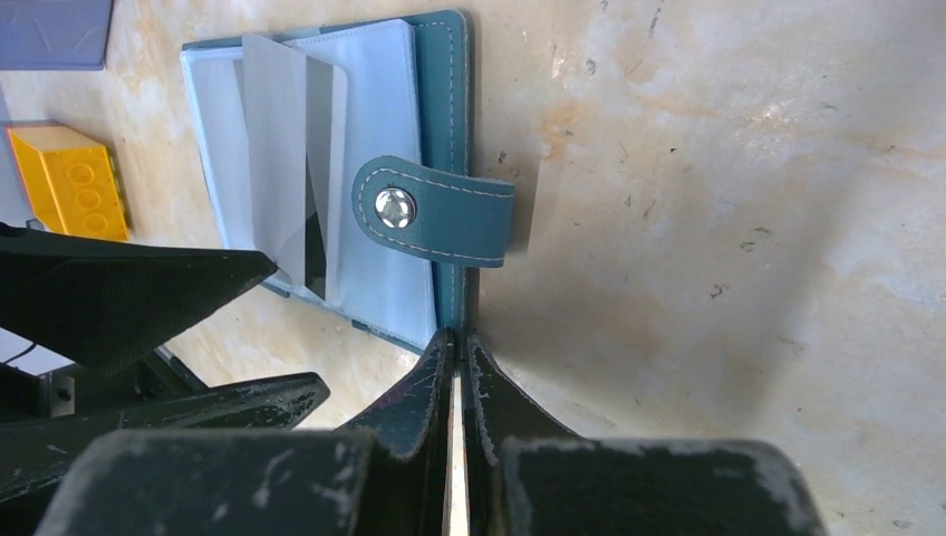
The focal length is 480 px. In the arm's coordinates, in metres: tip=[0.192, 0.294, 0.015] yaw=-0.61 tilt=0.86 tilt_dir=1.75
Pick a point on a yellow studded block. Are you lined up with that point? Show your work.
Yellow studded block: pixel (64, 162)
Where the gripper would land if lowered straight down: (469, 333)
Offset right in the picture ≈ -0.290 m
Offset up in the picture ≈ 0.039 m
Picture right, in the arm's axes = (cos(yaw), sin(yaw)) = (cos(-0.61), sin(-0.61)) = (0.820, -0.573)
Picture up, in the arm's axes = (-sin(yaw), cos(yaw)) = (0.573, 0.820)
Move = offset right × picture right + offset up × picture up = -0.290 × (0.820, -0.573) + 0.039 × (0.573, 0.820) = (-0.215, 0.198) m
Goal = tip + move = (0.192, 0.294) + (-0.215, 0.198) = (-0.023, 0.492) m
Length of the move = √((-0.215)² + 0.198²) = 0.292 m
Lined up (within 0.02 m)? 0.292 ≥ 0.02, so no
